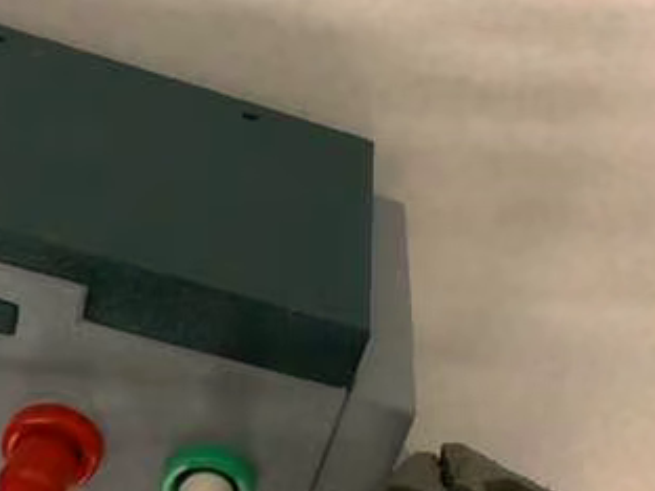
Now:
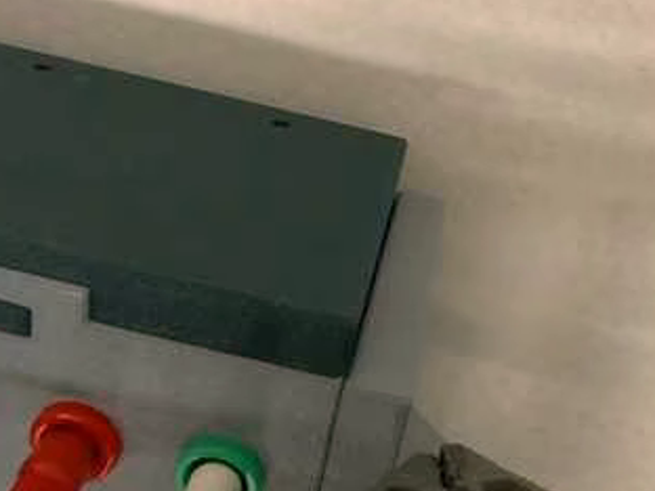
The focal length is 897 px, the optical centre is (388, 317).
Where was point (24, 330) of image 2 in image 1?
moved
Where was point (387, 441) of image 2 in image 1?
moved
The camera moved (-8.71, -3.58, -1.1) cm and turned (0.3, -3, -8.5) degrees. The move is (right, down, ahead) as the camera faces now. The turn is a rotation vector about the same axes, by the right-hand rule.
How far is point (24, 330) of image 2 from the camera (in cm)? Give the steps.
In image 1: it moved, so can't triangulate
Estimated depth ≈ 12.6 cm
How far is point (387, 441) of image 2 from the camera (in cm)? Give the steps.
In image 1: it moved, so can't triangulate
Estimated depth ≈ 13.1 cm
